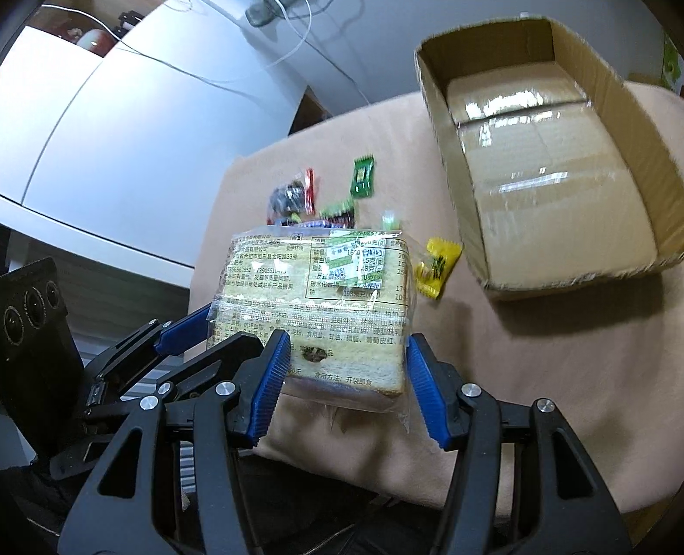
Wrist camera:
Q: Guess how far the spot at pixel column 388, row 182 is from the lens. I need it in cm. A rough figure will do. Write numbers in words.
A: Twenty-five centimetres
Q: I'd like to know which is nearer the camera: the spot at pixel column 244, row 193 or the spot at pixel column 416, row 431.
A: The spot at pixel column 416, row 431
Q: Compare the depth of the spot at pixel column 196, row 85 and the spot at pixel column 366, row 127. Which is farther?
A: The spot at pixel column 196, row 85
Q: please estimate depth for the spot at pixel column 531, row 408
I need it in cm. A rough figure will do. Write numbers in words.
A: Six centimetres
Q: Tell me the distance between the camera and the spot at pixel column 440, row 434. I need it in cm. A rough figure will do. Write numbers in words.
A: Seven centimetres
